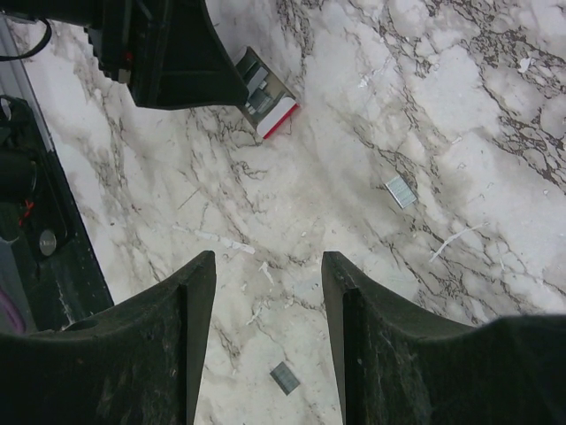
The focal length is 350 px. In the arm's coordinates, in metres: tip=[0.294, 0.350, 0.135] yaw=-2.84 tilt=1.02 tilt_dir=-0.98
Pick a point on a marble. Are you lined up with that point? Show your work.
Marble: pixel (437, 93)
Going straight down, the gripper lands at: (340, 249)
Error right in the picture ~ 0.069 m
Error up in the picture ~ 0.103 m
Picture right, in the arm's axes = (cos(yaw), sin(yaw)) = (cos(-2.84), sin(-2.84)) = (-0.955, -0.297)
Picture up, in the arm's axes = (-sin(yaw), cos(yaw)) = (0.297, -0.955)
Move = error right * picture right + error up * picture up = 0.069 * (-0.955, -0.297) + 0.103 * (0.297, -0.955) = (-0.035, -0.119) m
New position = tip + move = (0.294, 0.350) + (-0.035, -0.119) = (0.259, 0.231) m
Length of the move = sqrt((-0.035)**2 + (-0.119)**2) = 0.124 m
Lined up (within 0.02 m)? 0.124 >= 0.02, so no
